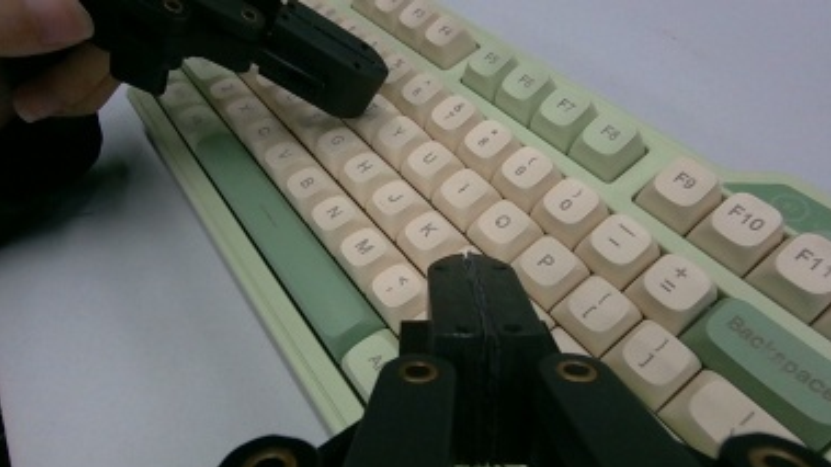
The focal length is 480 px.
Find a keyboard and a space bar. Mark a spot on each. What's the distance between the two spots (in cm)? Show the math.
Keyboard: pixel (704, 277), depth ≈ 12.4 cm
Space bar: pixel (343, 319), depth ≈ 14.2 cm
Offset in the image plane ≈ 9.9 cm
Depth offset = 14.2 - 12.4 = 1.8 cm
Distance = sqrt(offset in the image plane^2 + depth offset^2) = sqrt(9.9^2 + 1.8^2) = 10.1 cm
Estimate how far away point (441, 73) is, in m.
0.20
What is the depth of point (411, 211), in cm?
15.8
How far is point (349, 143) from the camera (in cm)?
17.9
